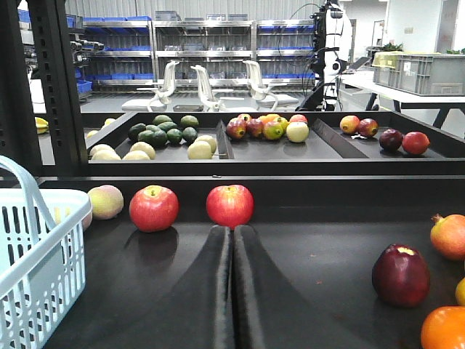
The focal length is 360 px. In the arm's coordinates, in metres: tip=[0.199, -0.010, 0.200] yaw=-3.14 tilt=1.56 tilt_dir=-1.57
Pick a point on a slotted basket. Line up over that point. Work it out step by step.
Slotted basket: pixel (42, 270)
Going straight down, the gripper lands: below the image
Gap right in the image ≈ -0.220 m
Gap up in the image ≈ 0.254 m
Image right, in the arm's axes = (cos(yaw), sin(yaw)) = (cos(-3.14), sin(-3.14)) = (-1.000, -0.002)
Image up, in the arm's axes = (-sin(yaw), cos(yaw)) = (0.002, -1.000)
Move = gap right × image right + gap up × image up = -0.220 × (-1.000, -0.002) + 0.254 × (0.002, -1.000) = (0.221, -0.254) m
Goal = tip + move = (0.199, -0.010) + (0.221, -0.254) = (0.420, -0.264) m
Distance to move = √(0.221² + (-0.254)²) = 0.337 m
Lined up before moving (within 0.02 m)? 0.337 ≥ 0.02, so no
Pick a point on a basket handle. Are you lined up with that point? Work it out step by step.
Basket handle: pixel (31, 192)
Going straight down, the gripper lands: below the image
Gap right in the image ≈ -0.215 m
Gap up in the image ≈ 0.256 m
Image right, in the arm's axes = (cos(yaw), sin(yaw)) = (cos(-3.14), sin(-3.14)) = (-1.000, -0.002)
Image up, in the arm's axes = (-sin(yaw), cos(yaw)) = (0.002, -1.000)
Move = gap right × image right + gap up × image up = -0.215 × (-1.000, -0.002) + 0.256 × (0.002, -1.000) = (0.216, -0.256) m
Goal = tip + move = (0.199, -0.010) + (0.216, -0.256) = (0.415, -0.266) m
Distance to move = √(0.216² + (-0.256)²) = 0.335 m
Lined up (within 0.02 m)? 0.335 ≥ 0.02, so no
